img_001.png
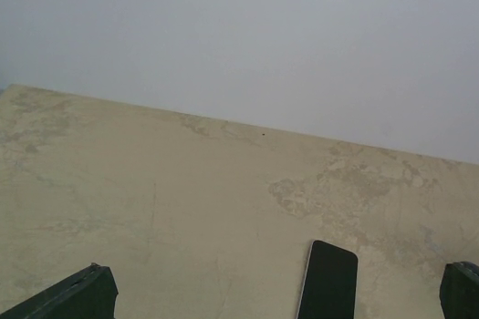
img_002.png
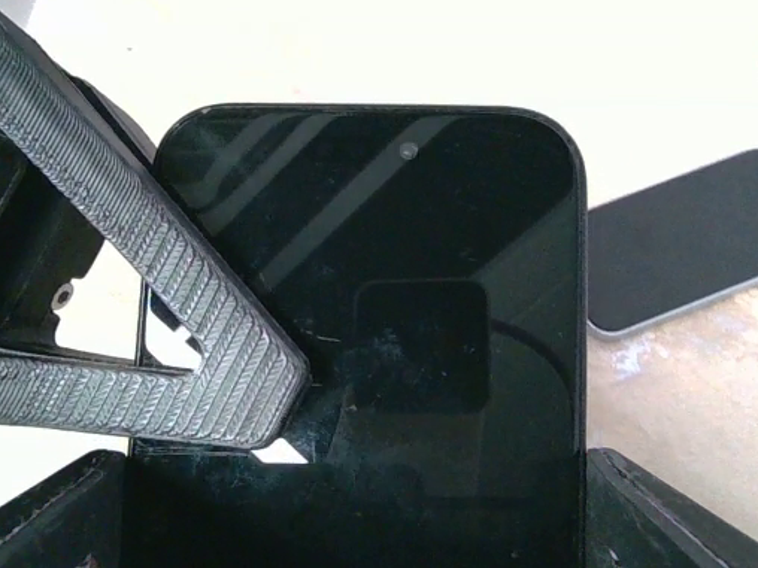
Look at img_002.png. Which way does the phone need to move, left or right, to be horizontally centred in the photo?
left
